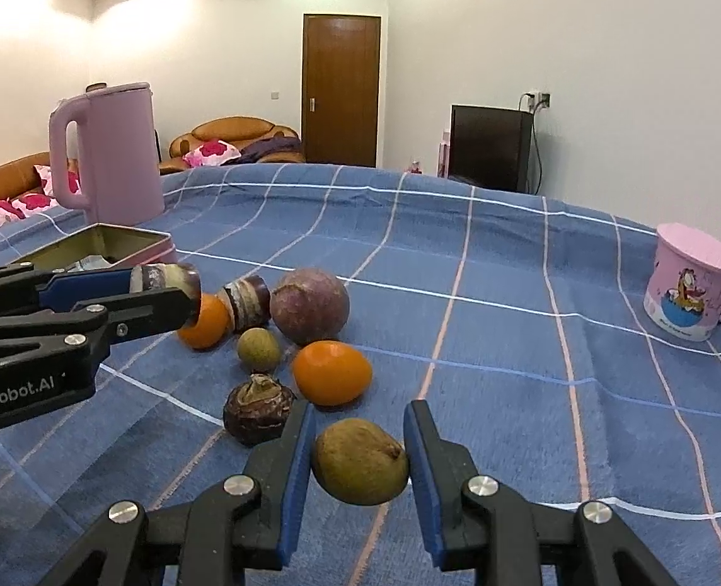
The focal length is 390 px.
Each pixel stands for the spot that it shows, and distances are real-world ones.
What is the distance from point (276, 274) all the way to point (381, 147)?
4.484m

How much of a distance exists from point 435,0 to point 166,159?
11.002 ft

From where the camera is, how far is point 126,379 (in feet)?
0.669

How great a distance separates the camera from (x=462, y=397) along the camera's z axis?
0.205 meters

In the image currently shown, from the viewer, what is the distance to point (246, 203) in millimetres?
514

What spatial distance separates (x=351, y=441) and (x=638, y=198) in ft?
4.401

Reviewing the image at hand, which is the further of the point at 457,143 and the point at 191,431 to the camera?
the point at 457,143

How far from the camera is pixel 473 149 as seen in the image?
1.884m

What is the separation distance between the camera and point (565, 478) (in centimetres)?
14.9

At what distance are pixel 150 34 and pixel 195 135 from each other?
1560 mm

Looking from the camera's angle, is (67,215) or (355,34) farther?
(355,34)

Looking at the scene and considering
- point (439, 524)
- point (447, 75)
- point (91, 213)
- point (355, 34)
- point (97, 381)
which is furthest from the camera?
point (355, 34)

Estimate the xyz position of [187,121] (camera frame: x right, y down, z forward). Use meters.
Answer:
(-1.966, -1.990, 3.809)

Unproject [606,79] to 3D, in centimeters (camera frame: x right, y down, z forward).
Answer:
(89.3, -79.1, 103.8)

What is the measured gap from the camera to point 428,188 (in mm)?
453

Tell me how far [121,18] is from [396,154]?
3758 millimetres

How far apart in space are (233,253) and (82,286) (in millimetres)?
242

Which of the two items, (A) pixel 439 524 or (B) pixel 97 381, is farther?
(B) pixel 97 381

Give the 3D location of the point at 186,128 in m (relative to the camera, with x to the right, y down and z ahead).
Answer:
(-1.978, -1.907, 3.842)

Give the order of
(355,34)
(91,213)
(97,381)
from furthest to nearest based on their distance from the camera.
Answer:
(355,34) → (91,213) → (97,381)

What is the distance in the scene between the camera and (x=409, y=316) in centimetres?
28.5

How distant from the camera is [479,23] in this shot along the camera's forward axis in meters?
1.864

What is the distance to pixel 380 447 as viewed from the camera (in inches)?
3.99
